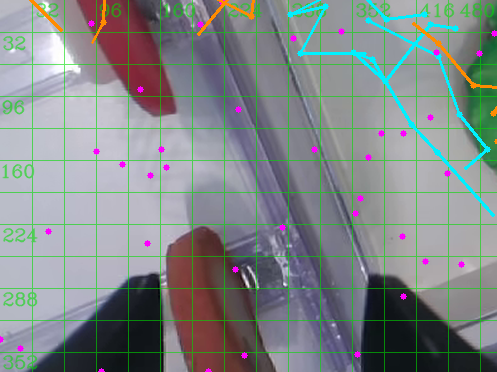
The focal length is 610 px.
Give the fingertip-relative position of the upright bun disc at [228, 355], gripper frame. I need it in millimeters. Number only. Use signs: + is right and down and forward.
(-11, 59, 56)
